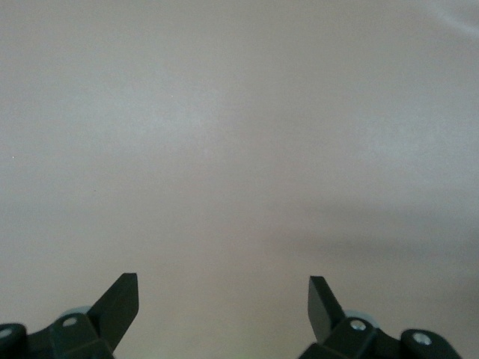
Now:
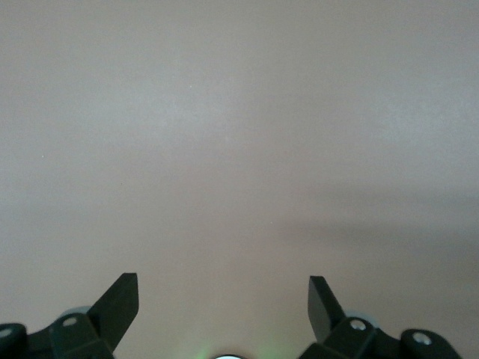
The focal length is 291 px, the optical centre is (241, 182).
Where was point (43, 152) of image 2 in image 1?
[13, 153]
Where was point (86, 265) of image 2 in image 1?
[51, 274]
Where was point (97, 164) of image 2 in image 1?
[70, 168]
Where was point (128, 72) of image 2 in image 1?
[109, 78]
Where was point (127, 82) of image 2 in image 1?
[107, 87]
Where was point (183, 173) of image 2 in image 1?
[159, 184]
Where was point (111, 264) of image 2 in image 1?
[77, 274]
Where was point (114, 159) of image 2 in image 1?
[88, 165]
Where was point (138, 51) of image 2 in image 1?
[121, 57]
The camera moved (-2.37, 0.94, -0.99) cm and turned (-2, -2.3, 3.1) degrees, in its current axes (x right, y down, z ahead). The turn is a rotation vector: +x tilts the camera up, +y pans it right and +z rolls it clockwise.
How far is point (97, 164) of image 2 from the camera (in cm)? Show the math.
Same point in image 1: (70, 168)
Lens distortion: small
With the camera's turn undone = (70, 168) rotated by (2, 2.3, -3.1) degrees = (84, 167)
Shift in x = 84 - 97 = -13 px
Pixels from centre = 84 - 241 = -157 px
Depth = (focal length * move right - pixels from centre * move ahead) / shift = (291 * (-2.37) - (-157) * (-0.99)) / (-13) = (-689.67 - 155.43) / (-13) = -845.1 / (-13) = 65.0 cm
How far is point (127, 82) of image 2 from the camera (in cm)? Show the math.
Same point in image 1: (107, 87)
Lens distortion: small
With the camera's turn undone = (107, 87) rotated by (2, 2.3, -3.1) degrees = (114, 85)
Shift in x = 114 - 127 = -13 px
Pixels from centre = 114 - 241 = -127 px
Depth = (focal length * move right - pixels from centre * move ahead) / shift = (291 * (-2.37) - (-127) * (-0.99)) / (-13) = (-689.67 - 125.73) / (-13) = -815.4 / (-13) = 62.7 cm
